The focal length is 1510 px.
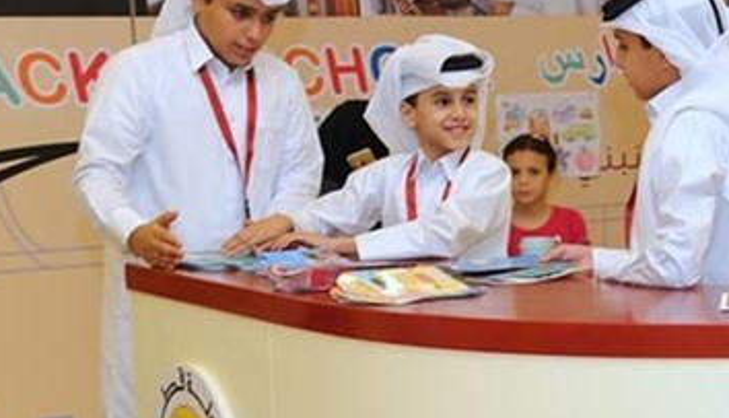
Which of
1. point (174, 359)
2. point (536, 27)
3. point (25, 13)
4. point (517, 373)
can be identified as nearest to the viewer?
point (517, 373)

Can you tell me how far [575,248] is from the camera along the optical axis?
3.02 meters

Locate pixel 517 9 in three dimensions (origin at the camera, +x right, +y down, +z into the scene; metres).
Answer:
(0.61, -0.80, 6.08)

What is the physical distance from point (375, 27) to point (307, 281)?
123 inches

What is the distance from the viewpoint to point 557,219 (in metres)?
4.50

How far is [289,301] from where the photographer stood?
2.62 m

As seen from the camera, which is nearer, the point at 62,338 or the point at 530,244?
the point at 530,244

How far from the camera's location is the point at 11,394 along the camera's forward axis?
5.16m

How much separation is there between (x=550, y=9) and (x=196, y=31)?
2908mm

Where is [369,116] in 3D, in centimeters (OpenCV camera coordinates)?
(1, -23, 369)

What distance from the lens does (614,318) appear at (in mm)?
2304

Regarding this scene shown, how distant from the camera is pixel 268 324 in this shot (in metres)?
2.70

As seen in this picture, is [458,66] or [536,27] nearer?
[458,66]

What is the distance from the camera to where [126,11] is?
5324 mm

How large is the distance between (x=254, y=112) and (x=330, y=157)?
42.9 inches

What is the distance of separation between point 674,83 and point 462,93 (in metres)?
0.71

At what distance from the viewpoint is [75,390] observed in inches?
208

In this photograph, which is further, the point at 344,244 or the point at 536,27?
the point at 536,27

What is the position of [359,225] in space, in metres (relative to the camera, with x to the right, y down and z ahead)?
(-0.01, 0.04, 3.57)

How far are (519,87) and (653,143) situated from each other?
3.30 metres

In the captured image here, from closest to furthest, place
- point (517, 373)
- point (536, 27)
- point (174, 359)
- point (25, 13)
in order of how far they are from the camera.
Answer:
point (517, 373) → point (174, 359) → point (25, 13) → point (536, 27)

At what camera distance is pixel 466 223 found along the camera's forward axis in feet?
10.7

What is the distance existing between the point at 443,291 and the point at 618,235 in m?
3.92
